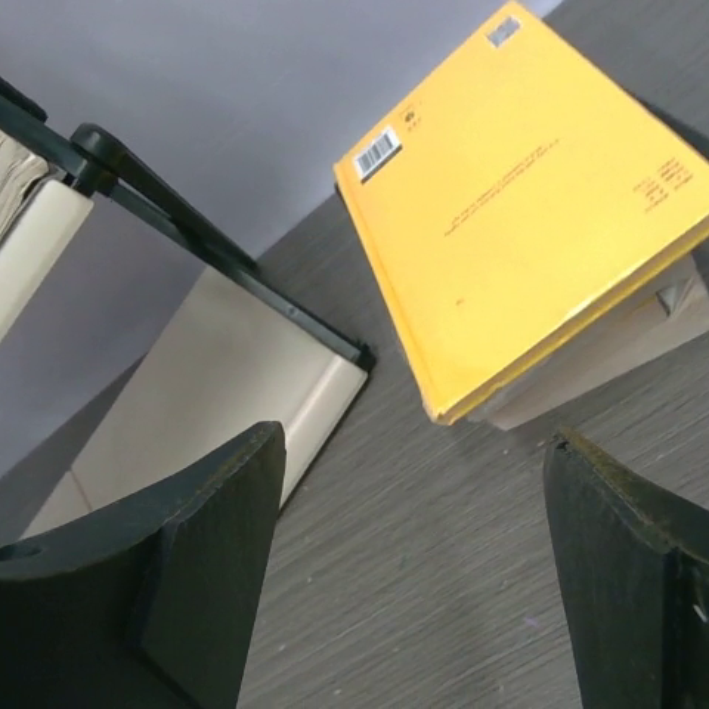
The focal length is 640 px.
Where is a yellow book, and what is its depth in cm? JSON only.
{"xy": [529, 195], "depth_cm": 29.1}
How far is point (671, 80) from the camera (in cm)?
40.5
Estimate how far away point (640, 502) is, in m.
0.097
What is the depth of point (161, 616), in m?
0.081
